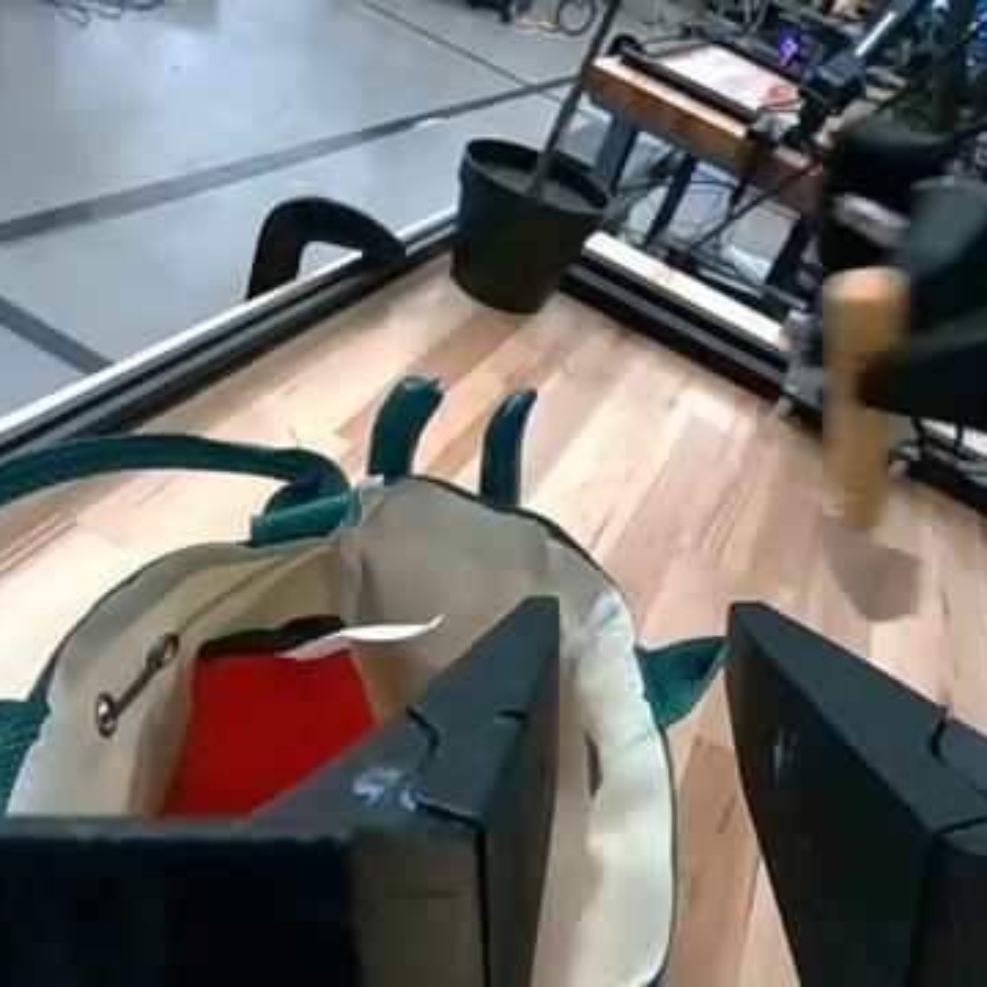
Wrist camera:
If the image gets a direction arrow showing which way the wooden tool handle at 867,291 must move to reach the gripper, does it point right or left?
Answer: left
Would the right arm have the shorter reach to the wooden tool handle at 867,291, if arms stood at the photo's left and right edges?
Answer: yes
